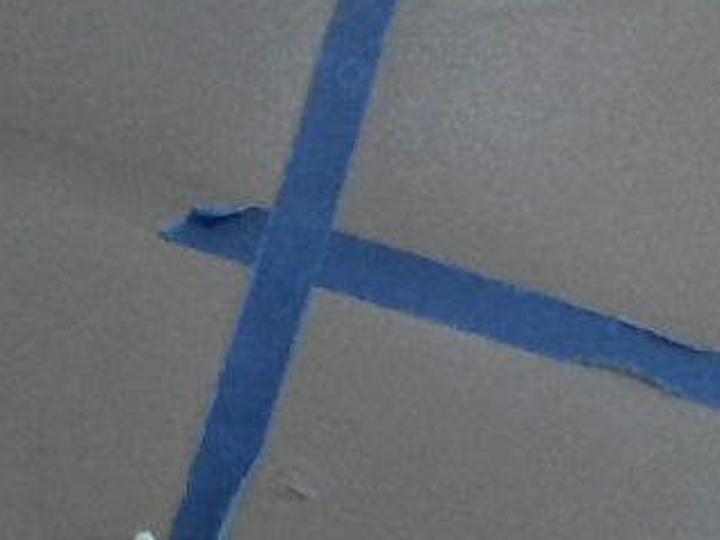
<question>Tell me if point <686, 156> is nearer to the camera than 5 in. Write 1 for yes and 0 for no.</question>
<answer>0</answer>
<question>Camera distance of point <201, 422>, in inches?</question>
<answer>6.3 in</answer>
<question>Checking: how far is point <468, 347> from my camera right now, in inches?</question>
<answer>6.7 in</answer>
